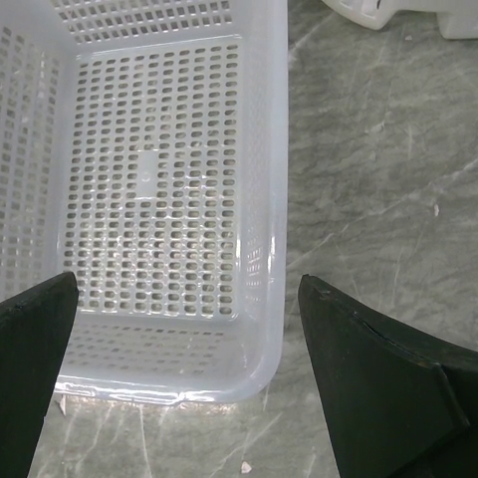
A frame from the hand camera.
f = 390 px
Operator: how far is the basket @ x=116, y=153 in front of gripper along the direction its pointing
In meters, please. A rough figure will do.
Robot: 0.23 meters.
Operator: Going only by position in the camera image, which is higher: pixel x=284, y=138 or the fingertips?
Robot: Pixel x=284, y=138.
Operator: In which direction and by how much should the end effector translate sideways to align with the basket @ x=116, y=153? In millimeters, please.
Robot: 80 millimeters left.
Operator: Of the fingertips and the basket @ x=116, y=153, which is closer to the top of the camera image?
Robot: The basket @ x=116, y=153.
